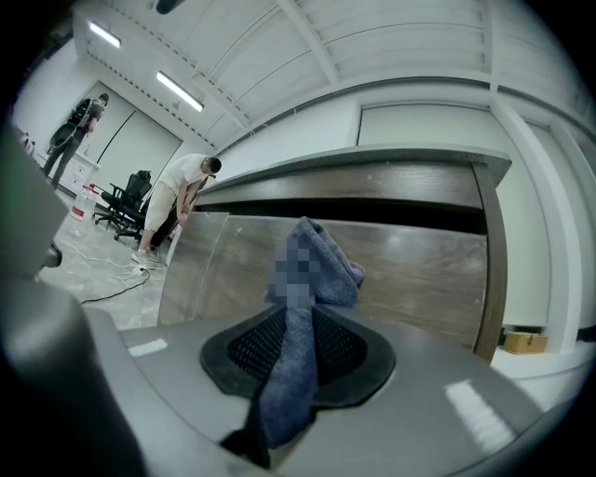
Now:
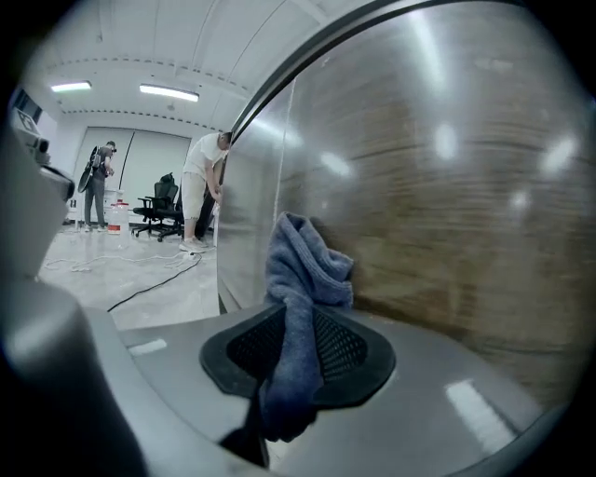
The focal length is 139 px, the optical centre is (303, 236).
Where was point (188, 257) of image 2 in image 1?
[137, 272]
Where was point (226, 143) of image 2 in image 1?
[209, 167]
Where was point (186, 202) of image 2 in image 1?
[151, 212]
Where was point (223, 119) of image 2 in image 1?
[218, 137]
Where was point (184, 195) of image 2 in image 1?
[152, 204]
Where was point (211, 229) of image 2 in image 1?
[170, 239]
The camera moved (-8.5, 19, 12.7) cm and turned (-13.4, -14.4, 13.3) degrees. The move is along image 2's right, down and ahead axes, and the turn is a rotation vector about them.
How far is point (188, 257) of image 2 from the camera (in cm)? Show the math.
In image 1: (137, 272)
Lens distortion: too large to triangulate
Depth: about 103.4 cm
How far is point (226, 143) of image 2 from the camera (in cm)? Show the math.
In image 1: (209, 167)
Lens distortion: too large to triangulate
Depth: about 125.9 cm
